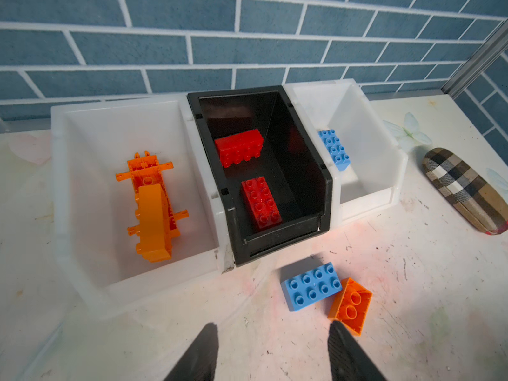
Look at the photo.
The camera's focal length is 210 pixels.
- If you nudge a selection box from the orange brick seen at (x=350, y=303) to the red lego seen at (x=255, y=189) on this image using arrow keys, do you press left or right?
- left
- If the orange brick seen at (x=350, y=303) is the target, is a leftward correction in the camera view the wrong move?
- yes
